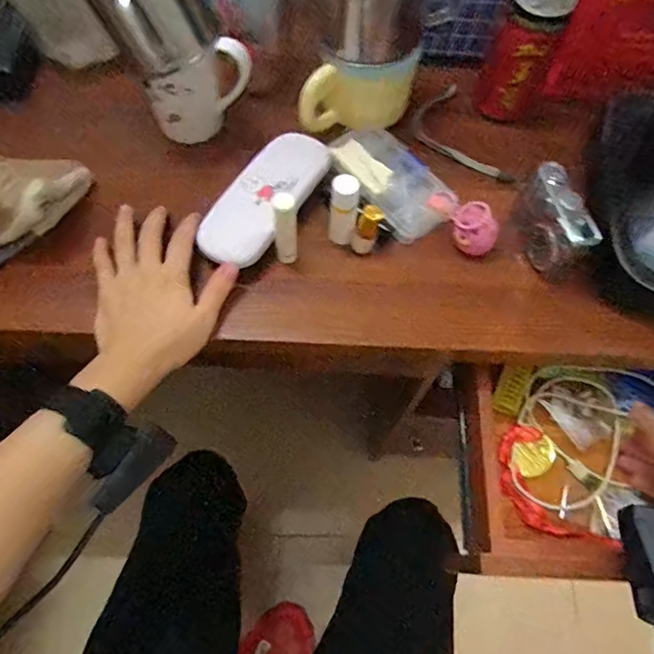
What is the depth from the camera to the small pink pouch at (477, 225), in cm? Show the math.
Edge pixels: (473, 200), (473, 257)
Real span across the view ≈ 5.2 cm
Apparent span = 257 − 200 = 57 px
Focal length ≈ 500 px
Depth = focal length × real span ÷ apparent span = 500 × 5.2 ÷ 57 = 45.6 cm
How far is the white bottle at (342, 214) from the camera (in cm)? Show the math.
Edge pixels: (346, 173), (341, 246)
Real span across the view ≈ 6.3 cm
Apparent span = √((346 − 341)² + (246 − 173)²) = 73 px
Depth = focal length × real span ÷ apparent span = 500 × 6.3 ÷ 73 = 43.2 cm
